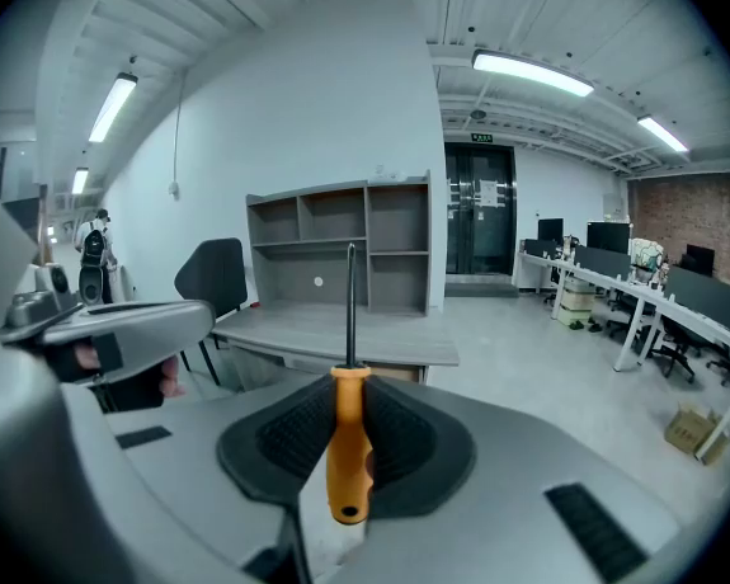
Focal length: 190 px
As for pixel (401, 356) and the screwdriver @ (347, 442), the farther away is pixel (401, 356).
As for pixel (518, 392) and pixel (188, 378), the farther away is pixel (518, 392).
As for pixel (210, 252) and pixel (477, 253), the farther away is pixel (477, 253).
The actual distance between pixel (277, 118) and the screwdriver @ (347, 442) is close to 1.327 m.
